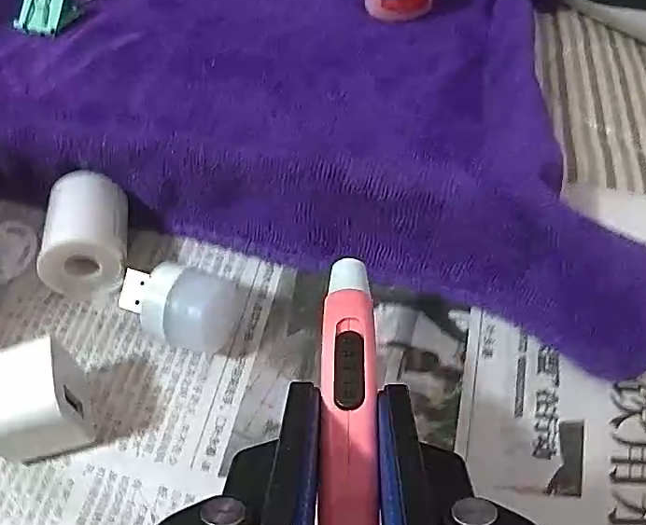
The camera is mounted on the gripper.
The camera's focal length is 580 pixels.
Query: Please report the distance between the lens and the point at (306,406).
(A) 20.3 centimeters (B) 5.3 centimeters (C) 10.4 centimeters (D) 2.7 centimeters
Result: (C) 10.4 centimeters
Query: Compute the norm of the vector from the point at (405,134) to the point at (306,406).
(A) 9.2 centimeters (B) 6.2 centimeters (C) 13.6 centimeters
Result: (C) 13.6 centimeters
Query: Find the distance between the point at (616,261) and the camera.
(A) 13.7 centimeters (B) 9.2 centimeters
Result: (A) 13.7 centimeters
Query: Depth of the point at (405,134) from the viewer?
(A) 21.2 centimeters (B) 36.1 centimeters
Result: (A) 21.2 centimeters
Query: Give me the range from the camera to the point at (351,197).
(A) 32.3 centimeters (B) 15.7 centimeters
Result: (B) 15.7 centimeters
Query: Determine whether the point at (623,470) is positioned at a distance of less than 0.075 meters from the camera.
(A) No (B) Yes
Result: (A) No
